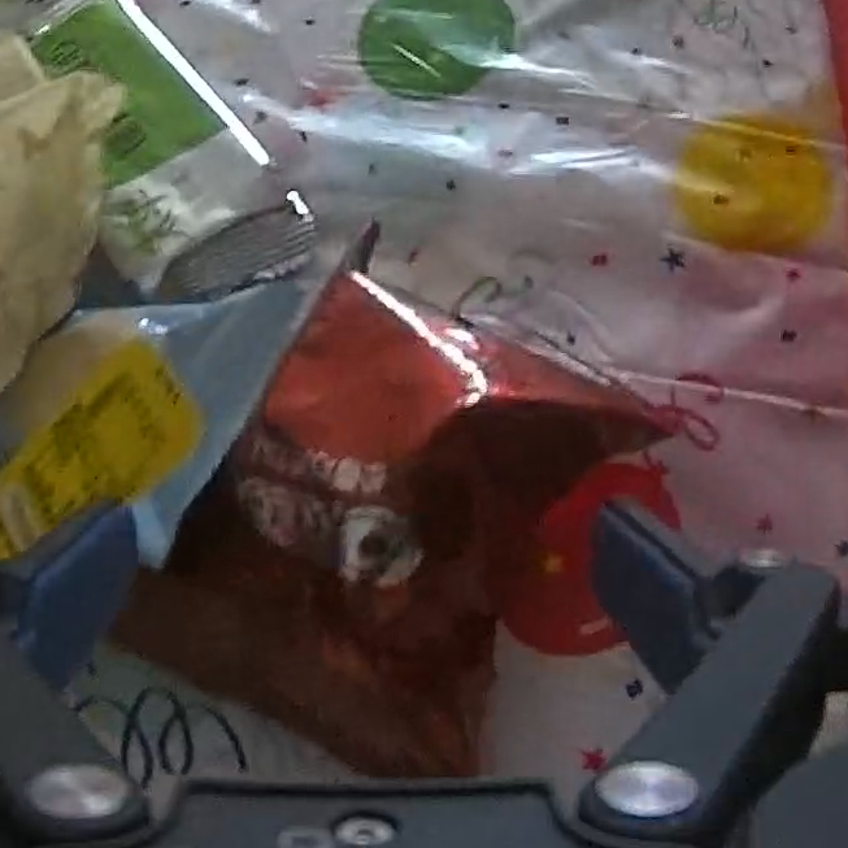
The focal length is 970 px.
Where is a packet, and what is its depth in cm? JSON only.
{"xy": [327, 591], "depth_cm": 15.6}
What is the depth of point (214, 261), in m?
0.230
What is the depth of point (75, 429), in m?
0.178
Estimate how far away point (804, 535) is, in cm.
18.1
